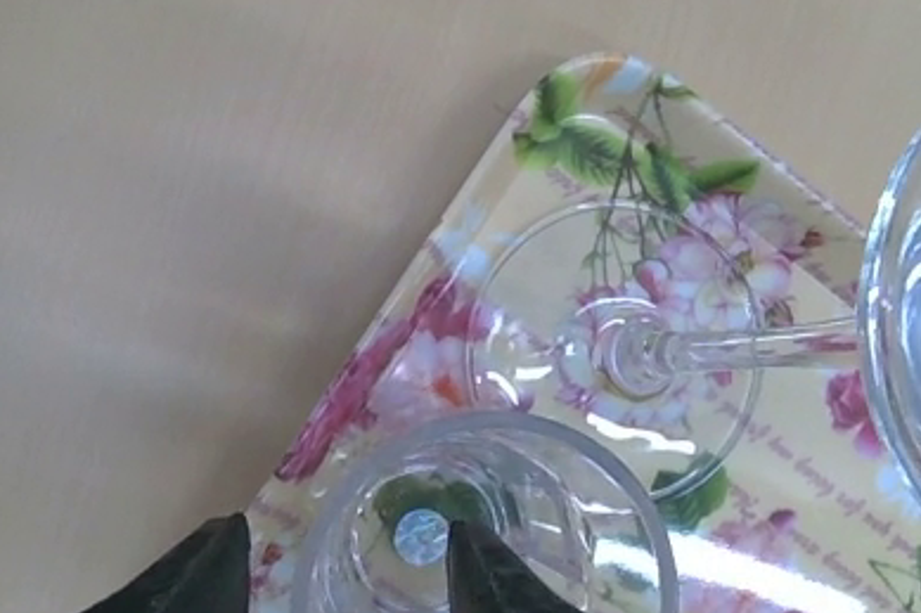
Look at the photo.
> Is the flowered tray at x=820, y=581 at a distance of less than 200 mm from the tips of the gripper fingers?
Yes
